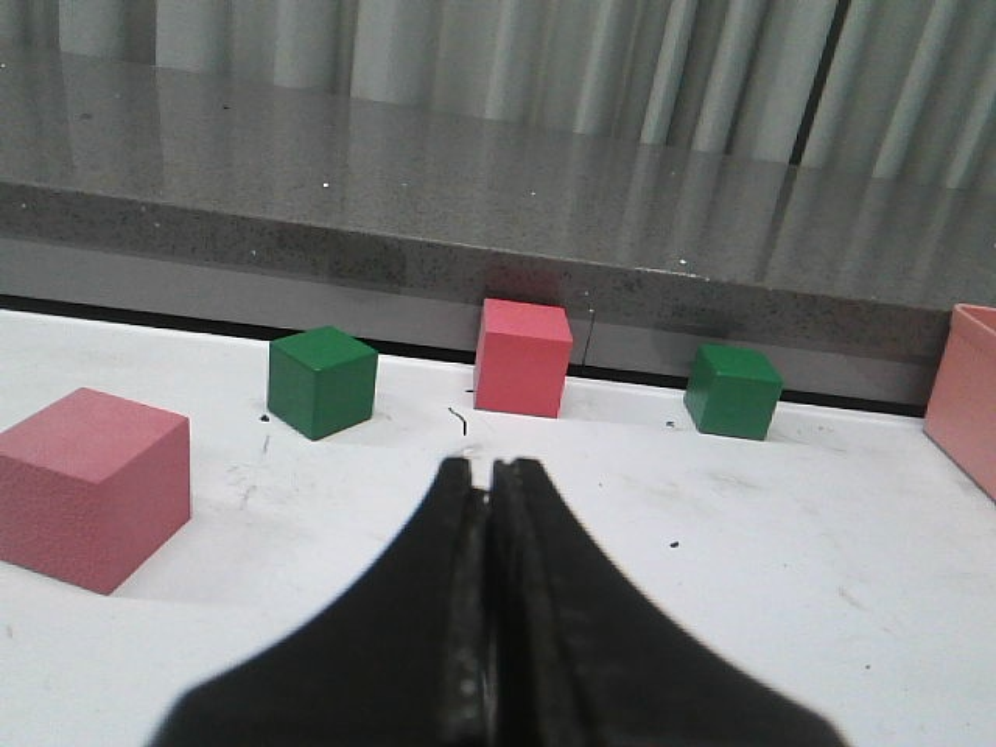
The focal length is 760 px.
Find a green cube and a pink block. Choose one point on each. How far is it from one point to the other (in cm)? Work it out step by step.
Green cube: at (322, 372), depth ≈ 44.6 cm
Pink block: at (95, 467), depth ≈ 31.5 cm
Offset across the image ≈ 7.1 cm
Depth offset = 44.6 - 31.5 = 13.1 cm
Total distance = sqrt(offset across the image^2 + depth offset^2) = sqrt(7.1^2 + 13.1^2) = 14.9 cm
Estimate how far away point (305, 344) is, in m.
0.467
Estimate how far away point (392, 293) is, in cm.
56.6
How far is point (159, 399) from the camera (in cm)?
47.9
